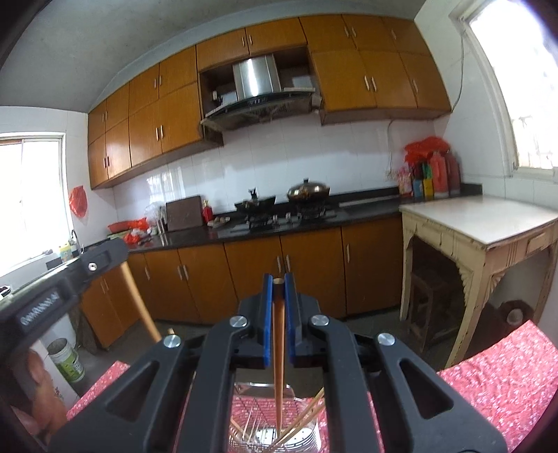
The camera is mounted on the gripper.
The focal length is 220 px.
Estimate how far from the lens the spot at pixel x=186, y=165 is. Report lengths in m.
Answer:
Around 1.89 m.
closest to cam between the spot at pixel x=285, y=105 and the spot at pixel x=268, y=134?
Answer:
The nearer one is the spot at pixel x=285, y=105.
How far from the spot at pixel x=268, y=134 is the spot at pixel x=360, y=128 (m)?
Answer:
~0.80 m
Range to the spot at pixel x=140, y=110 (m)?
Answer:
Approximately 1.45 m.
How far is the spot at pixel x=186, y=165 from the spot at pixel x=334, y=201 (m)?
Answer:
It comes to 1.42 m.
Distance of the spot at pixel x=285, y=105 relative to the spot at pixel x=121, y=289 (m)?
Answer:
That's roughly 2.11 m.
